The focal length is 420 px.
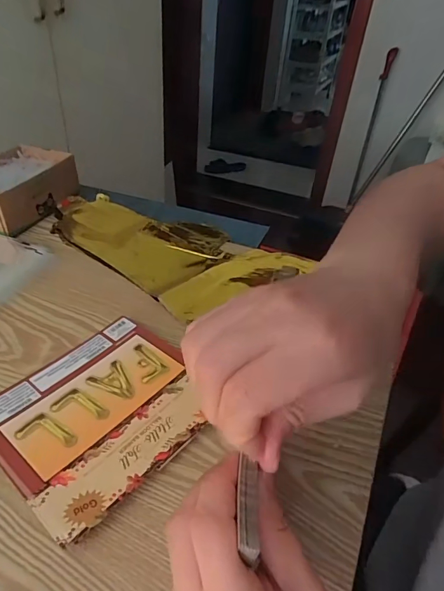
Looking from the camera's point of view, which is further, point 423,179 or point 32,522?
point 423,179

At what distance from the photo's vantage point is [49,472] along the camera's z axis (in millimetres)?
315

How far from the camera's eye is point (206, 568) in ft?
0.499

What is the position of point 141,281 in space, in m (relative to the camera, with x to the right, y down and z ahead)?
(-0.113, -0.017, 0.555)

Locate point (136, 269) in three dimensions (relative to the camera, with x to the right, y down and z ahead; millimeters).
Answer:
(-122, -34, 568)

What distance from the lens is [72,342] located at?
0.455 meters

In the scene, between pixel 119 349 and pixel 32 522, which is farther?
pixel 119 349

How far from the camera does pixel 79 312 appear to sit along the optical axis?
501mm

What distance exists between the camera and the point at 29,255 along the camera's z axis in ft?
1.872

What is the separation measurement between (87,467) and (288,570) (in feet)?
0.679

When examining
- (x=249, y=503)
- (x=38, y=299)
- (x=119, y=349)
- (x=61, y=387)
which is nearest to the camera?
(x=249, y=503)

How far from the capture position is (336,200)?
8.805 feet

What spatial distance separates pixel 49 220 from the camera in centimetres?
66.7

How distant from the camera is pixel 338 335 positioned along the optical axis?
167mm

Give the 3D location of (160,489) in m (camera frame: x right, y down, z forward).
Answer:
(-0.053, 0.161, 0.330)

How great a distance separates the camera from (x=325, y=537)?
31.4 centimetres

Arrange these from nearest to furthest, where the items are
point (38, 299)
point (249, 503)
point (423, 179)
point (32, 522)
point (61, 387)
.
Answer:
point (249, 503), point (32, 522), point (423, 179), point (61, 387), point (38, 299)

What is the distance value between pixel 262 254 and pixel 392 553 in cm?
39.2

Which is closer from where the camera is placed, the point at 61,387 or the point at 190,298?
the point at 61,387

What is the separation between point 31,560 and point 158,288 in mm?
344

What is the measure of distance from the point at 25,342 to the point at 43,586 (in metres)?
0.261

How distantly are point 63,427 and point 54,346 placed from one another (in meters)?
0.125

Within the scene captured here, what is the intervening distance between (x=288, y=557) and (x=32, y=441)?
0.827 feet
